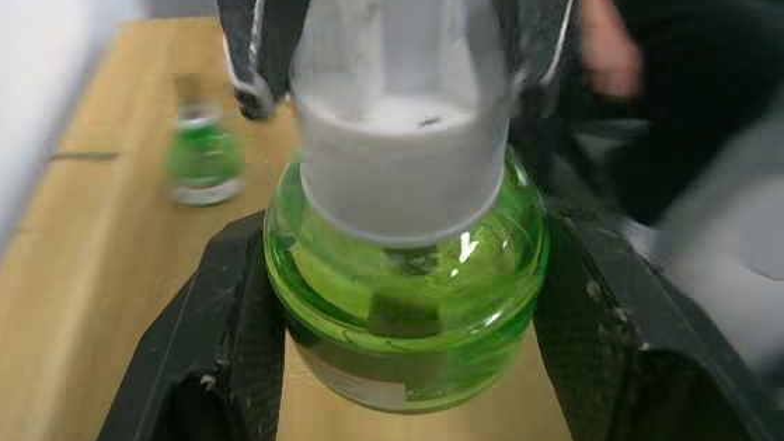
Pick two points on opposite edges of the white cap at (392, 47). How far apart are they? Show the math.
Physical size ~ 2.3 cm
Endpoints: (299, 47), (501, 47)
Size in the image = 501 - 299 = 202 px
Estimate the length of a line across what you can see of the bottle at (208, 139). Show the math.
Physical size ~ 3.6 cm
Endpoints: (173, 141), (234, 138)
Size in the image = sqrt((234 - 173)**2 + (141 - 138)**2) = 61 px
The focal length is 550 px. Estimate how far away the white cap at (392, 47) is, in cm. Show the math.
Depth = focal length * physical size / size in the image = 550 * 2.3 / 202 = 6.3 cm
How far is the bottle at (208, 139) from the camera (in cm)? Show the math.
Depth = focal length * physical size / size in the image = 550 * 3.6 / 61 = 32.5 cm
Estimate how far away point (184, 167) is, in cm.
32.0
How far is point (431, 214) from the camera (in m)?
0.064
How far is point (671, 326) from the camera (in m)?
0.061
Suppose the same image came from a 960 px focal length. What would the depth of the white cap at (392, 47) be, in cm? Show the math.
Depth = focal length * physical size / size in the image = 960 * 2.3 / 202 = 10.9 cm
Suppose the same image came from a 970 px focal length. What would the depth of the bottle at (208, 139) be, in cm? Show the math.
Depth = focal length * physical size / size in the image = 970 * 3.6 / 61 = 57.2 cm
